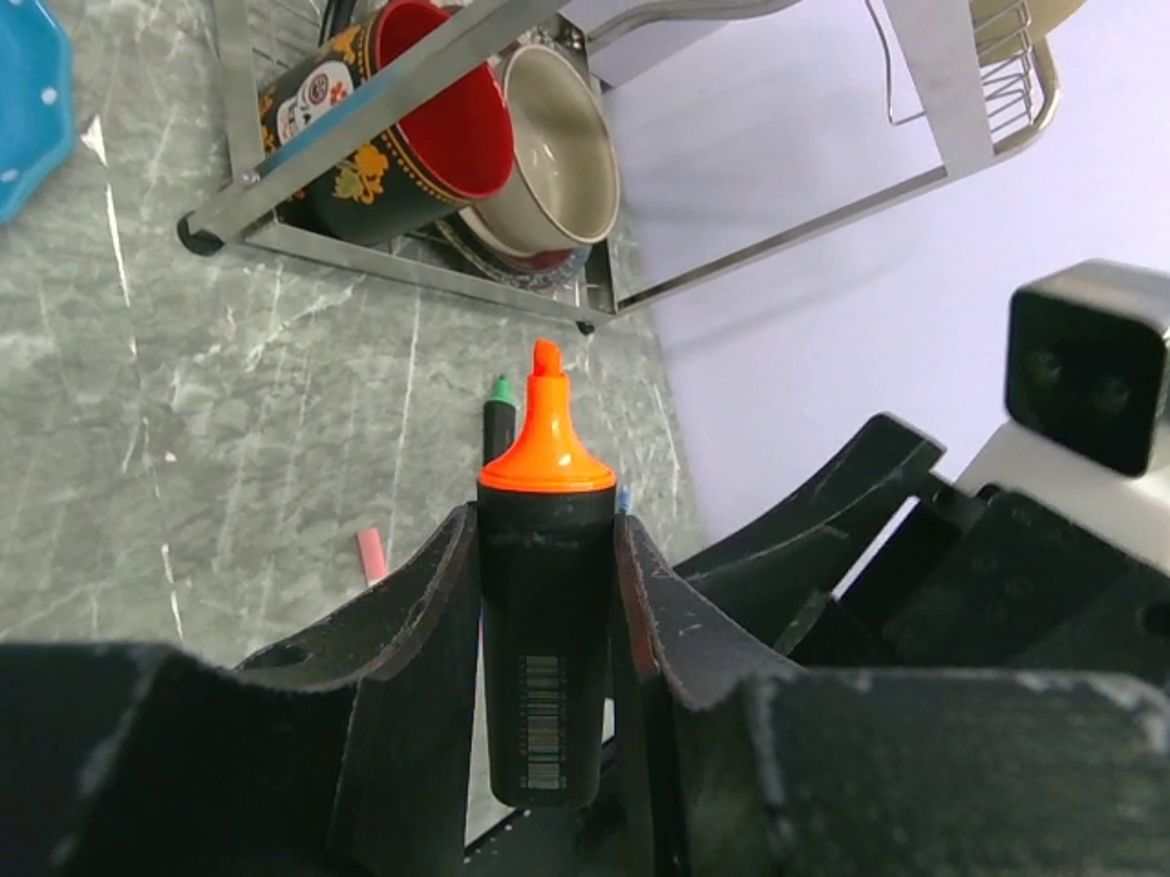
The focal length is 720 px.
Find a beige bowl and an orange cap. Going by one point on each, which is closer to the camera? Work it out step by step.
Beige bowl: pixel (571, 209), depth ~ 58.7 cm
Orange cap: pixel (545, 461), depth ~ 13.6 cm
Comparison: 13.6 < 58.7
Closer: orange cap
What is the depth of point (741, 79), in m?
0.83
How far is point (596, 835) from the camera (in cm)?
52.8
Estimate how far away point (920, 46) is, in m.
0.34
